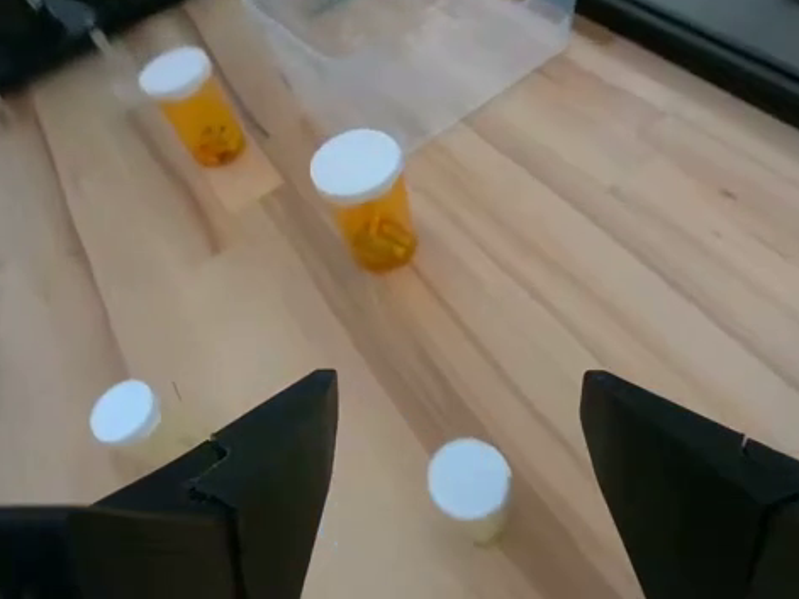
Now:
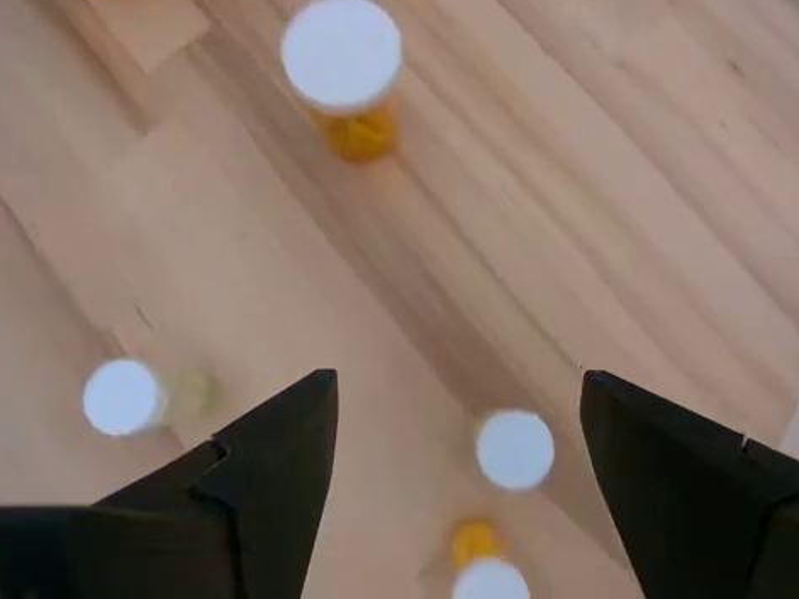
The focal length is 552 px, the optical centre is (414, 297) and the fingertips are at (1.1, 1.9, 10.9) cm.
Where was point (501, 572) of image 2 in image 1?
out of view
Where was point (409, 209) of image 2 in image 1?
[419, 308]
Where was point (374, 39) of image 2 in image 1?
[380, 150]
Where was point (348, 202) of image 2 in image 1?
[367, 302]
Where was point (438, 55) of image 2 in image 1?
[454, 192]
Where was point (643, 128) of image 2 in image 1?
[638, 239]
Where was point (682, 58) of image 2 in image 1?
[672, 186]
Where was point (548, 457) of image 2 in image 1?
[502, 491]
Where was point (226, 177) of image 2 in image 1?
[271, 284]
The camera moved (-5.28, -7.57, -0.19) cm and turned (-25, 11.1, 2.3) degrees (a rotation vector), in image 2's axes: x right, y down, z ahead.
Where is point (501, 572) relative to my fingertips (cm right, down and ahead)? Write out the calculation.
In image 1: out of view, so can't triangulate
Estimated depth ≈ 18.6 cm
Right of the camera = (x − centre x) × depth ÷ focal length = (501 − 414) × 18.6 ÷ 552 = 2.9 cm
Down from the camera = (y − centre y) × depth ÷ focal length = (572 − 297) × 18.6 ÷ 552 = 9.3 cm
From the fingertips = (right, down, depth) − fingertips = (2.9, 9.3, 18.6) − (1.1, 1.9, 10.9) = (1.8, 7.4, 7.7) cm
Between the fingers? no
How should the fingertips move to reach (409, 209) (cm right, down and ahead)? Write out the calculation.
In image 1: (419, 308)
Lens distortion: small
With the camera's turn undone = (419, 308) rotated by (25, -11.1, -2.3) degrees = (300, 52)
Disparity in y = 52 − 209 = -157 px
Pixels from centre = 52 − 297 = -245 px
Depth = (focal length × move down − pixels from centre × move ahead) ÷ disparity = (552 × (-7.57) − (-245) × (-0.19)) ÷ (-157) = (-4178.64 − 46.55) ÷ (-157) = -4225.19 ÷ (-157) = 26.9 cm
Right of the camera = (x − centre x) × depth ÷ focal length = (409 − 414) × 26.9 ÷ 552 = -0.2 cm
Down from the camera = (y − centre y) × depth ÷ focal length = (209 − 297) × 26.9 ÷ 552 = -4.3 cm
From the fingertips = (right, down, depth) − fingertips = (-0.2, -4.3, 26.9) − (1.1, 1.9, 10.9) = (-1.3, -6.2, 16.0) cm
Between the fingers? no
